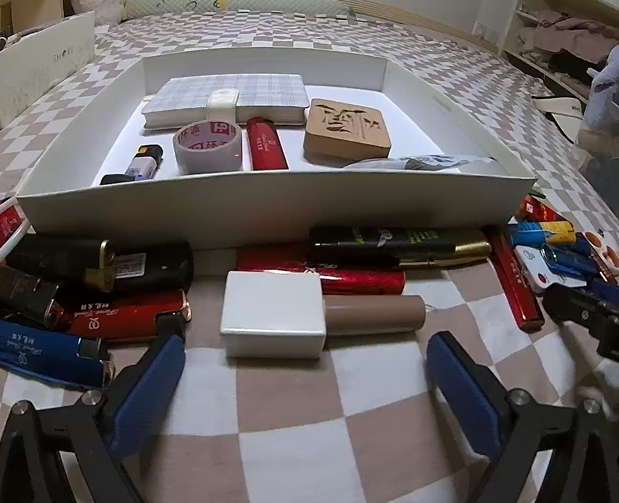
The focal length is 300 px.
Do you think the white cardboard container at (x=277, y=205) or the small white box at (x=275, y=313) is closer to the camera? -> The small white box.
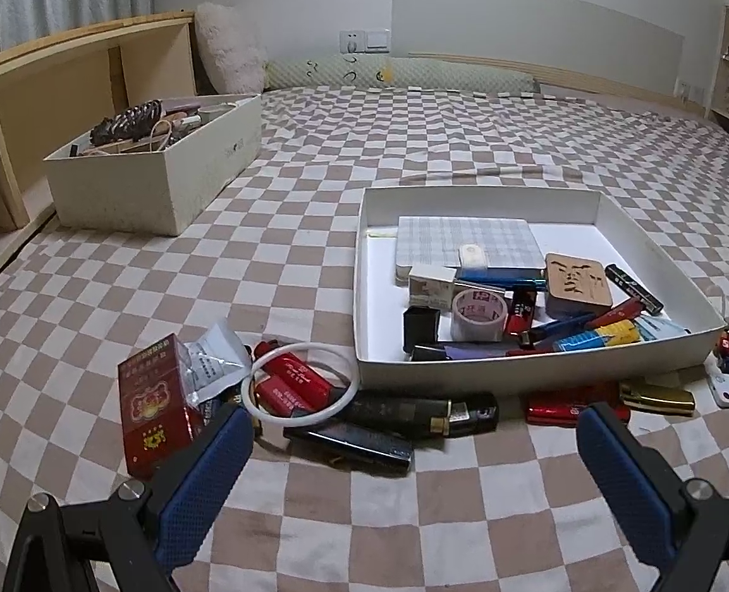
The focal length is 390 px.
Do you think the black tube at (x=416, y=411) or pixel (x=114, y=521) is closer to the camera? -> Pixel (x=114, y=521).
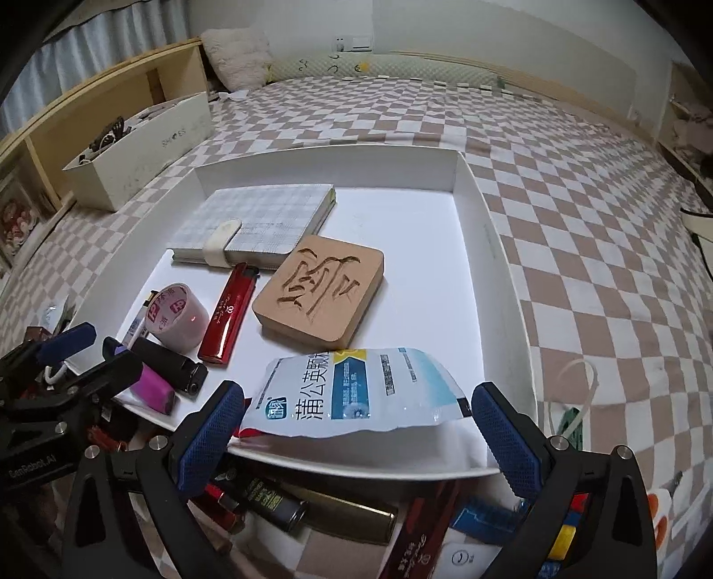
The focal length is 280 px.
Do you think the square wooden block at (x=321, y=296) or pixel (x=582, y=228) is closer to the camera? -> The square wooden block at (x=321, y=296).
